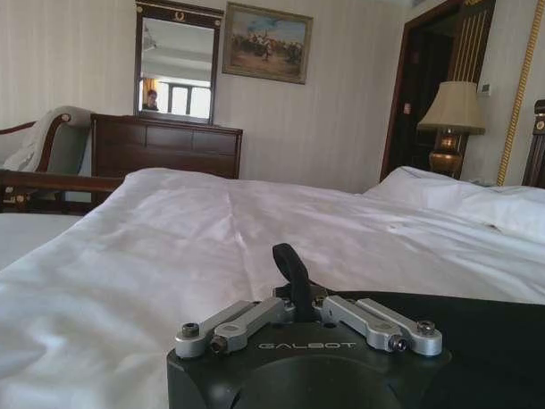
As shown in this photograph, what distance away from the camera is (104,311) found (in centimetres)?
32.3

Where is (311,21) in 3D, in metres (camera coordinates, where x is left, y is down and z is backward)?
(-0.366, -1.718, -3.326)

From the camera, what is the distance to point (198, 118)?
3.253 metres

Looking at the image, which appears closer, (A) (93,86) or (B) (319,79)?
(A) (93,86)

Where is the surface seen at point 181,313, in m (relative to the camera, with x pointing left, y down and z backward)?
(0.086, 0.104, -0.334)

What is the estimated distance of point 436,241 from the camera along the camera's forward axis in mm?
716

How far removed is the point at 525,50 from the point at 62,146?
3143mm

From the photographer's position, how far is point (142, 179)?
1.186 metres

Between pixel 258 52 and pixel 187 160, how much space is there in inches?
49.68

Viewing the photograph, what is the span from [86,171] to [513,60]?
330.5 cm

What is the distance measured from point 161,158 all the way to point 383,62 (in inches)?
93.98

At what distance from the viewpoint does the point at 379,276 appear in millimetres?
499

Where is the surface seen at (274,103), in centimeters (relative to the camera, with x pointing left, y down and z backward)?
(-2.3, -97.6, -341.2)

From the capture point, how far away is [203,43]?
3.143 meters

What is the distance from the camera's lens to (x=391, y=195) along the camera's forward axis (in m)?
1.513

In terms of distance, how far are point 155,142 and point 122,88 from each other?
28.67 inches

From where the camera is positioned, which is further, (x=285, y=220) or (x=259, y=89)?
(x=259, y=89)

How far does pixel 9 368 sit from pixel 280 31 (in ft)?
11.499

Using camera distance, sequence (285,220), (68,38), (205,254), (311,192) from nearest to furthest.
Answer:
(205,254) < (285,220) < (311,192) < (68,38)

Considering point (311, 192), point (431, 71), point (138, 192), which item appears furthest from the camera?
point (431, 71)

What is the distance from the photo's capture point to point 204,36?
3.133 meters

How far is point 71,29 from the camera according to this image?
9.719ft

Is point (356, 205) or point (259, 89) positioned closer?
point (356, 205)
